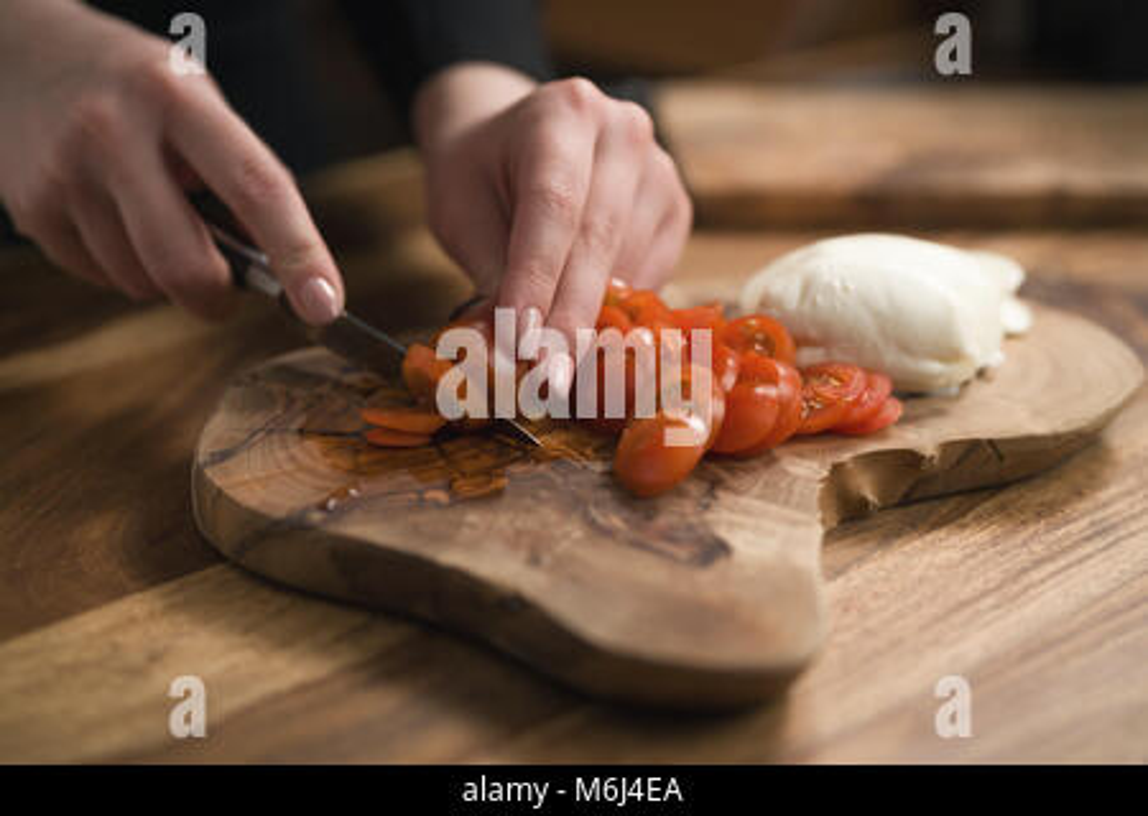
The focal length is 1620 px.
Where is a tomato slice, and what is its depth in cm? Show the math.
Position in the image: (784, 396)
Edge pixels: (771, 358), (779, 442)
Span in pixels = sqrt((779 - 771)^2 + (442 - 358)^2) = 84 px
True span ≈ 2.7 cm
Depth = focal length * true span / span in pixels = 1620 * 2.7 / 84 = 52.1 cm
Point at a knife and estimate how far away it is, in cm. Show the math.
Position in the image: (338, 330)
Edge pixels: (205, 223), (542, 444)
Span in pixels = sqrt((542 - 205)^2 + (444 - 223)^2) = 403 px
True span ≈ 13.8 cm
Depth = focal length * true span / span in pixels = 1620 * 13.8 / 403 = 55.5 cm
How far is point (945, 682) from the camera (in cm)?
44.7
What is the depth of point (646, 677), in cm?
42.9
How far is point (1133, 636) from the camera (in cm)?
46.4
